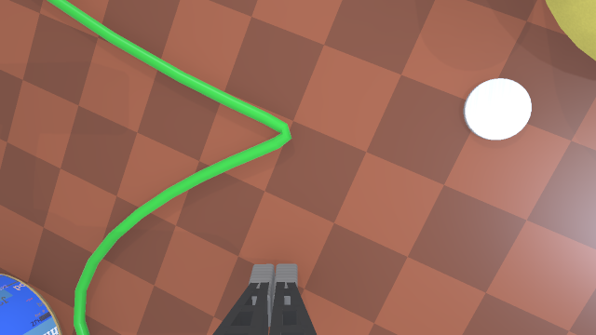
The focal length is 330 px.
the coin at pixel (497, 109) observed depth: 12.1 cm
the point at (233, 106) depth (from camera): 13.7 cm
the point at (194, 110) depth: 14.5 cm
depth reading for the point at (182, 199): 15.1 cm
